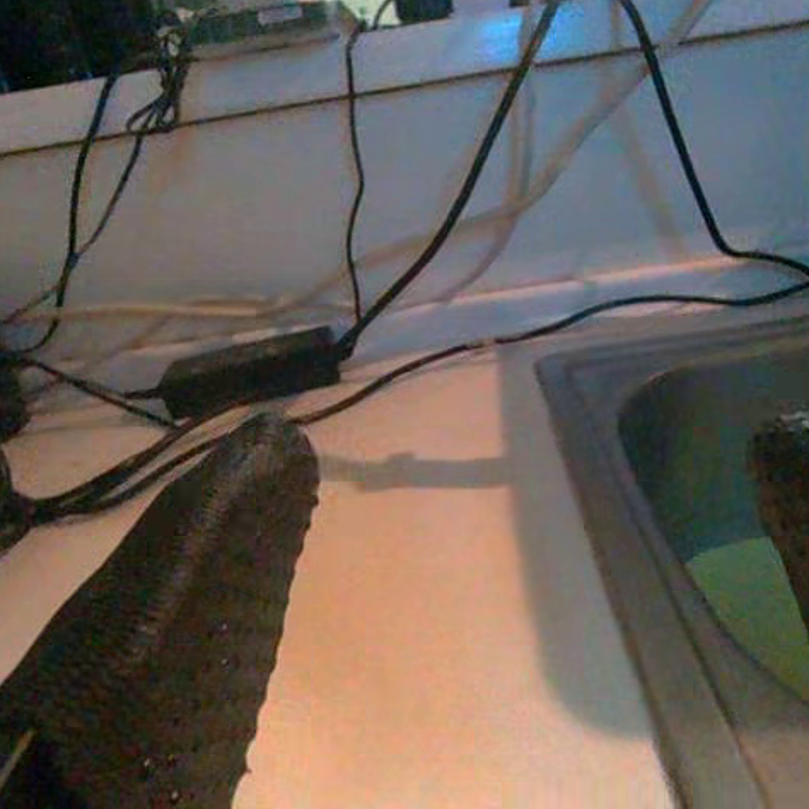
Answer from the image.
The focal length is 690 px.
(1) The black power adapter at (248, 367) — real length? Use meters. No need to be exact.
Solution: approximately 0.14 meters
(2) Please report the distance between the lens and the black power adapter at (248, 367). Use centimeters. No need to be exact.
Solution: approximately 51 centimeters
